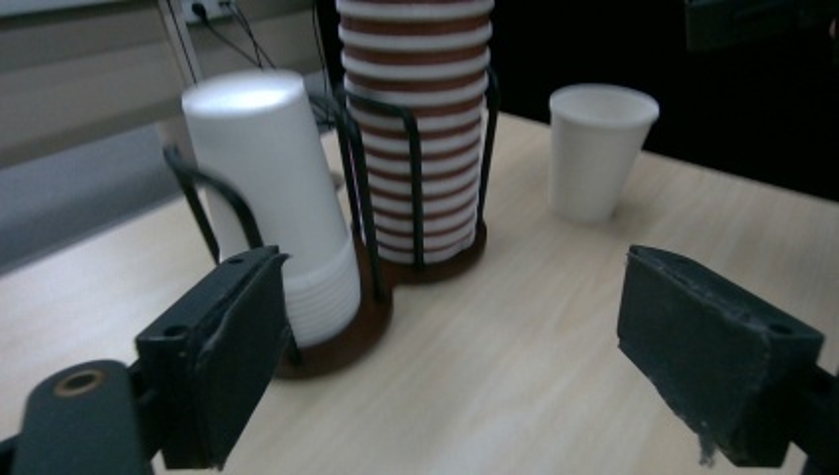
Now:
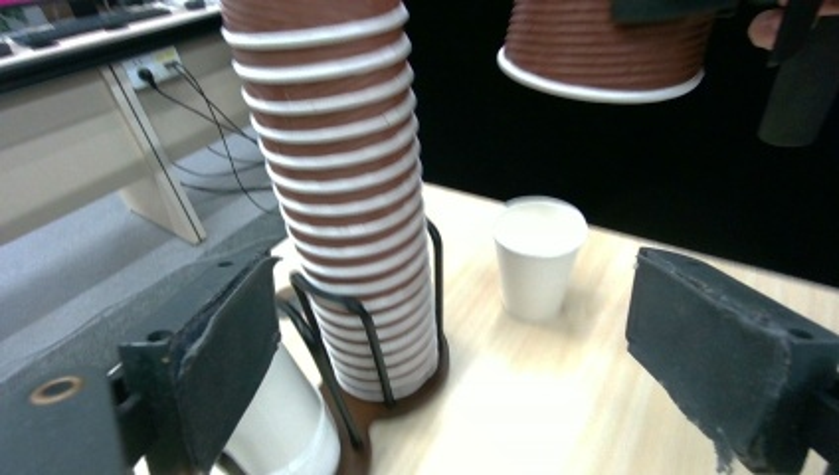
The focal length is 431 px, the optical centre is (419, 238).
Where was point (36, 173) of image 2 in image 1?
[83, 90]
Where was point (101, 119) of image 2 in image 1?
[150, 48]
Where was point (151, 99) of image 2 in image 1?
[201, 36]
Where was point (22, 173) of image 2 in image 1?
[71, 88]
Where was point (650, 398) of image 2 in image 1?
hidden
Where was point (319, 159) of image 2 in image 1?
out of view
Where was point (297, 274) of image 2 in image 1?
[342, 88]
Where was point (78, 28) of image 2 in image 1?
out of view
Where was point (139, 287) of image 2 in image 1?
hidden
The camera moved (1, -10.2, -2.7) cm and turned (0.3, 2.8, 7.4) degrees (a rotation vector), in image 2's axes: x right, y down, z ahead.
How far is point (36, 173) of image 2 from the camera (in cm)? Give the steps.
Same point in image 1: (83, 90)
Lens distortion: small
With the camera's turn undone = (83, 90) rotated by (-0.3, -2.8, -7.4) degrees = (31, 134)
Disparity in y = 134 - 173 = -39 px
Pixels from centre = 134 - 238 = -104 px
Depth = (focal length * move down - pixels from centre * move ahead) / disparity = (431 * (-10.2) - (-104) * (-2.7)) / (-39) = (-4396.2 - 280.8) / (-39) = -4677 / (-39) = 119.9 cm
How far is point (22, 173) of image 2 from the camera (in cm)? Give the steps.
Same point in image 1: (71, 88)
Lens distortion: small
With the camera's turn undone = (71, 88) rotated by (-0.3, -2.8, -7.4) degrees = (18, 133)
Disparity in y = 133 - 173 = -40 px
Pixels from centre = 133 - 238 = -105 px
Depth = (focal length * move down - pixels from centre * move ahead) / disparity = (431 * (-10.2) - (-105) * (-2.7)) / (-40) = (-4396.2 - 283.5) / (-40) = -4679.7 / (-40) = 117.0 cm
